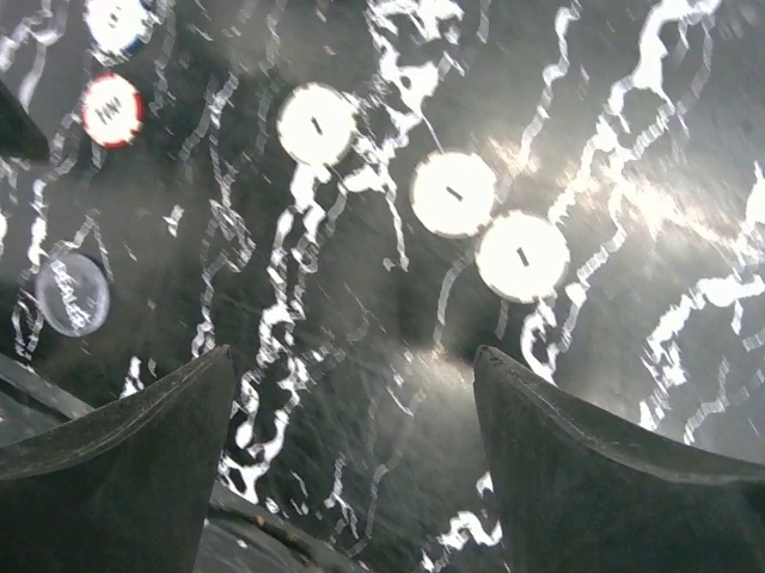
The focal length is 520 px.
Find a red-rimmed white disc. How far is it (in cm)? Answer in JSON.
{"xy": [112, 102], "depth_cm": 29.8}
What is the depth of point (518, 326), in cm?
24.1
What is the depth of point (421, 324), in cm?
25.5
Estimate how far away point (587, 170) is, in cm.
22.6
